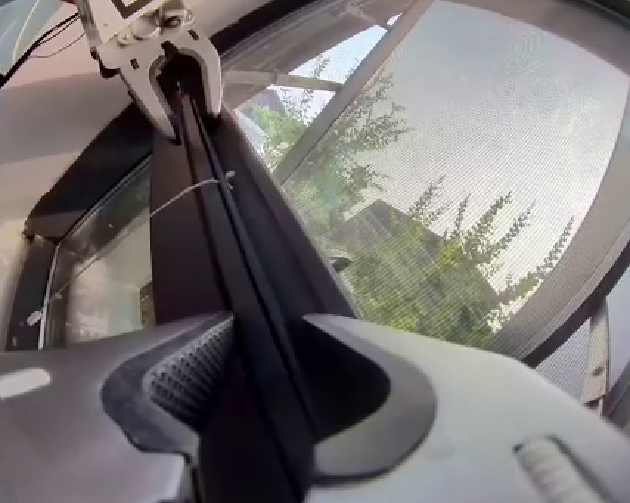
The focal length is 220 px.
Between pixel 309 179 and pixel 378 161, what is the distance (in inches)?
7.75

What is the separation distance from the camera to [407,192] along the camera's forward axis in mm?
444

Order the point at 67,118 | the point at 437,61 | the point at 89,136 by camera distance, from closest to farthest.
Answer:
the point at 67,118, the point at 89,136, the point at 437,61

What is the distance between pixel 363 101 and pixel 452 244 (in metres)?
0.399

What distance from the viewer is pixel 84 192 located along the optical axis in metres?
0.363

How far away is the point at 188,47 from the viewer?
139 mm

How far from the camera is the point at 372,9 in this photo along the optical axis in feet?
1.161

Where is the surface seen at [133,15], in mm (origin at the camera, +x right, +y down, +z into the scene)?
(-141, -190, 80)

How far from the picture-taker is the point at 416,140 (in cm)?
43.2

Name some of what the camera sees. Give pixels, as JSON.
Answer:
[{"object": "mesh", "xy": [505, 164]}]

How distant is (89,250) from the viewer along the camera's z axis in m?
0.490

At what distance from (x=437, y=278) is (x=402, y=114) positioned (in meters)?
0.354

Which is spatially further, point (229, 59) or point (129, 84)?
point (229, 59)

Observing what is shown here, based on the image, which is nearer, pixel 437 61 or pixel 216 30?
pixel 216 30

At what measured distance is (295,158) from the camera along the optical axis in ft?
1.987

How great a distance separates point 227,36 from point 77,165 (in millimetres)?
451

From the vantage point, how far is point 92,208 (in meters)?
0.405

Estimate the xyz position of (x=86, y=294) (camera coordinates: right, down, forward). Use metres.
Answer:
(-0.731, 0.185, 0.515)
